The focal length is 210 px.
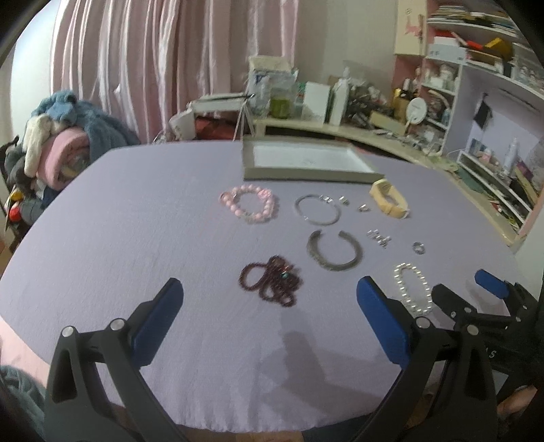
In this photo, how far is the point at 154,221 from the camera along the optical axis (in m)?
0.262

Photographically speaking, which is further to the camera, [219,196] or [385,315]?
[219,196]

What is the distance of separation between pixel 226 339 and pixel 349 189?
1.071ft

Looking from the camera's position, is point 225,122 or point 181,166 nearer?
point 181,166

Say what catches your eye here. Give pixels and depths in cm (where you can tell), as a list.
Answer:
- dark red bead string (272,281)
- thin silver bangle (318,209)
- ring (419,247)
- grey cuff (335,250): 24.8 cm
- long low shelf (340,129): 84.6 cm
- lilac tablecloth (136,221): 25.8 cm

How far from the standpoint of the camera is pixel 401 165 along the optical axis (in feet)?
1.783

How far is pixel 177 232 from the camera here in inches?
9.86

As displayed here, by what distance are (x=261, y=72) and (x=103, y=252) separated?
3.064 feet

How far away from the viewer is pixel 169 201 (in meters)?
0.299

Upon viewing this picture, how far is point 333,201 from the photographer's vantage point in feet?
1.084

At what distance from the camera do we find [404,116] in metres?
0.938

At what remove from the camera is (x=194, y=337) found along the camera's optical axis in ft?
0.501

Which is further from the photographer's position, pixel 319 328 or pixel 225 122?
pixel 225 122

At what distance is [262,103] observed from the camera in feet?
2.547

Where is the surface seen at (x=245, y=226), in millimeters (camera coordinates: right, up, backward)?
(-33, -6, -270)

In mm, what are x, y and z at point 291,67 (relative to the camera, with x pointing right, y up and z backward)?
(98, 752, -814)

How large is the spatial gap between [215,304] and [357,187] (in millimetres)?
331

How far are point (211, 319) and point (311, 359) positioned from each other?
0.095 meters
